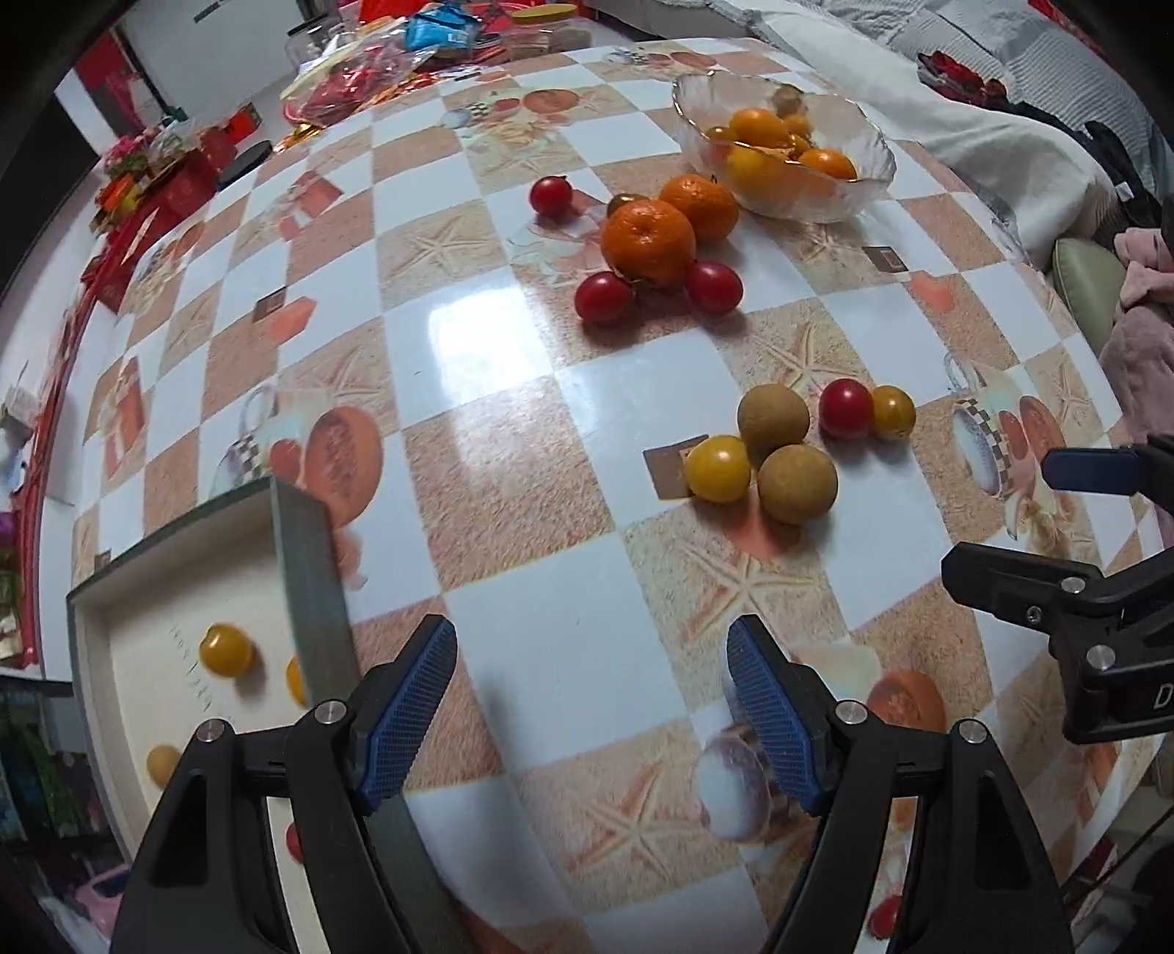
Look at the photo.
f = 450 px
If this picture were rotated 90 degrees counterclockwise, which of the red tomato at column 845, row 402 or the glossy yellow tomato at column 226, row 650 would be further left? The red tomato
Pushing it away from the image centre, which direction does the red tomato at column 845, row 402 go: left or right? Right
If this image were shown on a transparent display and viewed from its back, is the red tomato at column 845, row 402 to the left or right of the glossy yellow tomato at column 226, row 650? Left
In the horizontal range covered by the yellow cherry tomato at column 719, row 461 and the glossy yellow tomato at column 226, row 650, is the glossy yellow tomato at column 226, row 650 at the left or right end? Left
